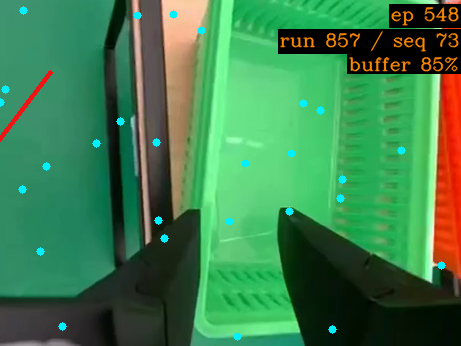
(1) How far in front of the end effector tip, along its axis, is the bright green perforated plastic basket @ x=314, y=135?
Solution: 11.1 centimeters
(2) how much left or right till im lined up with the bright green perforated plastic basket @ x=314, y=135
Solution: right 5.5 centimeters
